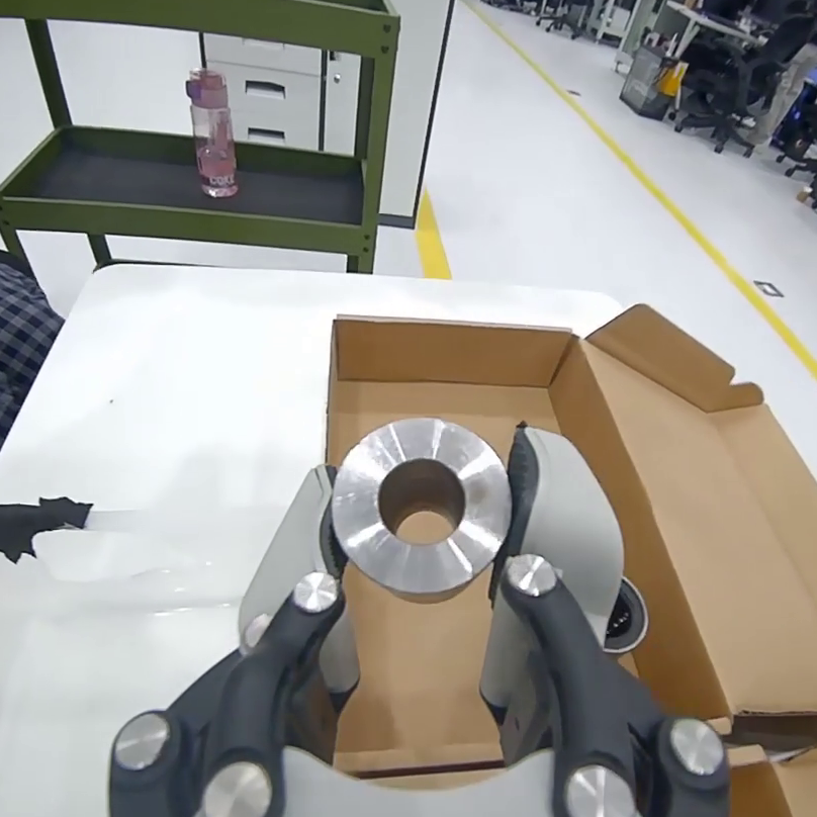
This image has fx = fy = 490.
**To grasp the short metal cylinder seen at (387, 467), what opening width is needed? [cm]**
approximately 4.0 cm

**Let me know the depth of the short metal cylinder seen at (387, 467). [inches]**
approximately 4.4 in

